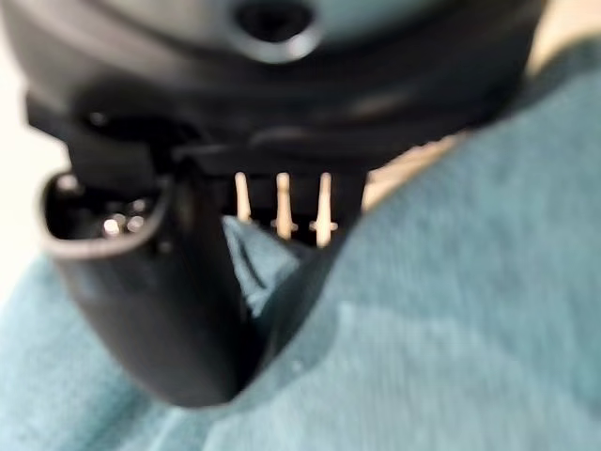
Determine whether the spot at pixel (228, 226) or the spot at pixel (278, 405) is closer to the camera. the spot at pixel (278, 405)
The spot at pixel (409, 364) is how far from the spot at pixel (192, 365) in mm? about 56 millimetres
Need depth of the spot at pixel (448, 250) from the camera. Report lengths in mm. about 66 millimetres
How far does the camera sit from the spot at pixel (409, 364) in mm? about 62 millimetres
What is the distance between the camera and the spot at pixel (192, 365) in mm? about 76 millimetres
